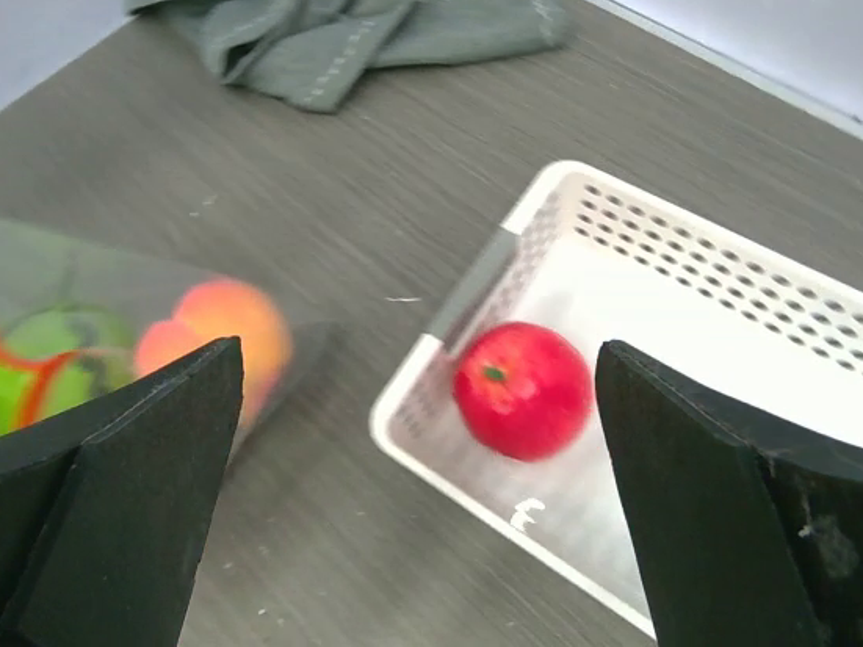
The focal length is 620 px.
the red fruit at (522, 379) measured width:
7.8 centimeters.
